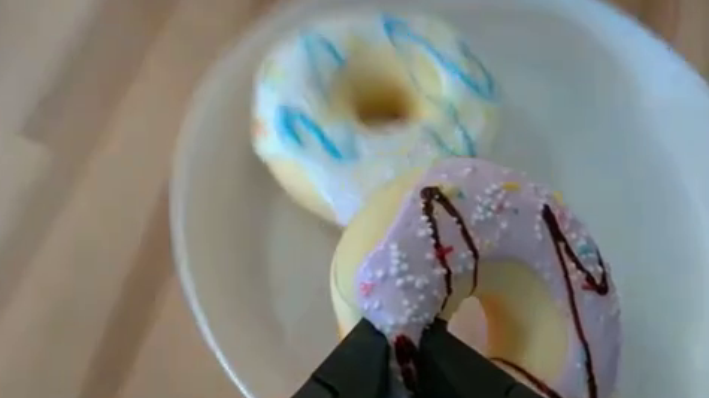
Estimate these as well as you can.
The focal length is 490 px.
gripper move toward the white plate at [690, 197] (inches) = right by 4.3 / up by 0.7 / forward by 3.0
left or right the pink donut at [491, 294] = right
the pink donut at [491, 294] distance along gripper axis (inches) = 0.4
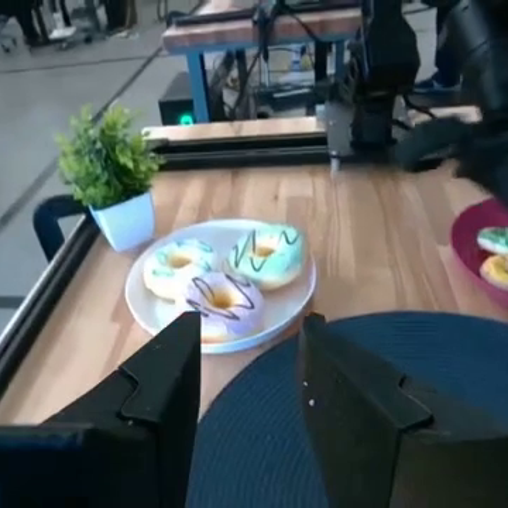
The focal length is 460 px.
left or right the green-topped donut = right
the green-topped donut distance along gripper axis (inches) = 13.0
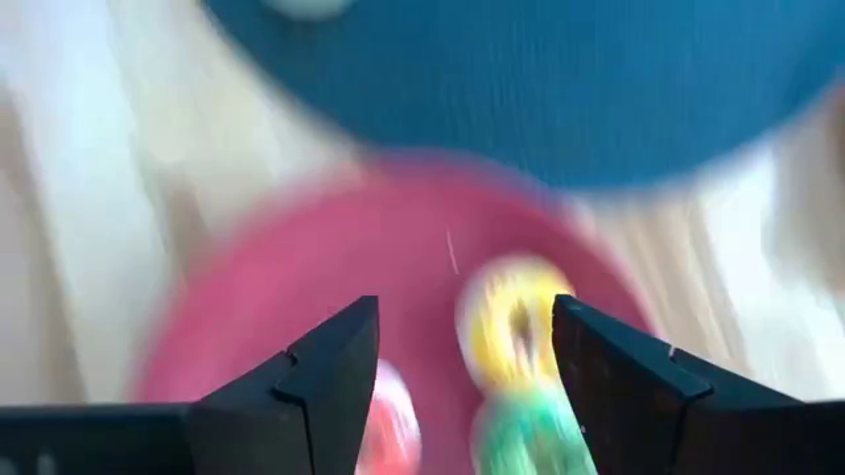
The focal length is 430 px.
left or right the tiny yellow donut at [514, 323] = right
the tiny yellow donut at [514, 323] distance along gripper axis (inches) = 1.6
